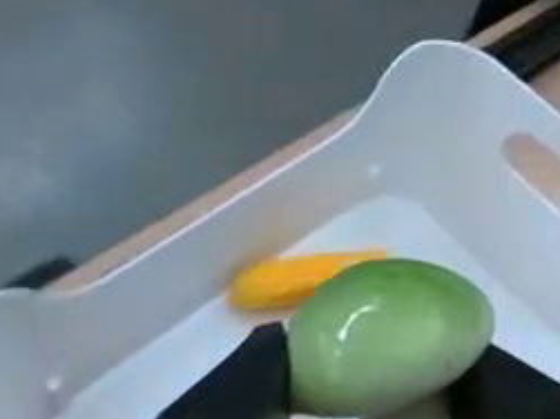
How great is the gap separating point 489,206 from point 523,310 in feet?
0.15

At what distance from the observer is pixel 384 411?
9.0cm

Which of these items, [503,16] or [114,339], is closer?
[114,339]

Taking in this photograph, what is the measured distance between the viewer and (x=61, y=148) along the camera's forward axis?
122.3 centimetres

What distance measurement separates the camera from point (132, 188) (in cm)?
119.5

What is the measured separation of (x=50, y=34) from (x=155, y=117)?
0.28 m

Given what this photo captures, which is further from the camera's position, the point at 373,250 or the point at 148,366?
the point at 373,250

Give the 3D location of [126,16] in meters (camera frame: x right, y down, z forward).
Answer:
(-0.296, -0.371, 1.412)

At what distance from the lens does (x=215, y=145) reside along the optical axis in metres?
1.26

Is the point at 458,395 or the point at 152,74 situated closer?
the point at 458,395

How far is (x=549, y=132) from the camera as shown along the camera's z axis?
0.780 ft

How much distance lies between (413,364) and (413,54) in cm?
17.7

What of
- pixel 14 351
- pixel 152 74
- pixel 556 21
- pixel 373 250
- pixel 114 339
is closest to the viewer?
pixel 14 351

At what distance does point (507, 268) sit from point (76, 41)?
4.004ft

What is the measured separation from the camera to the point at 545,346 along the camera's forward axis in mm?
276

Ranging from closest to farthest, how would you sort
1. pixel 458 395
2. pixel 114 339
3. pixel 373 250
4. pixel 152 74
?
pixel 458 395 < pixel 114 339 < pixel 373 250 < pixel 152 74

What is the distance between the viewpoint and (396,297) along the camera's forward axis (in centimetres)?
9.2

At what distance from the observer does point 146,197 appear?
3.902 ft

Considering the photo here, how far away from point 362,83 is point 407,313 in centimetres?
132.9

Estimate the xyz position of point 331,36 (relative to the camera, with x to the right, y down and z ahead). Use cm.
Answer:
(10.2, -34.0, 144.5)

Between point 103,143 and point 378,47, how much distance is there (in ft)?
1.88

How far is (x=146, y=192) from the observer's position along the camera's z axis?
1192 mm

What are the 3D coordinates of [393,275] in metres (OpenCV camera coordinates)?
(0.015, 0.009, 0.096)
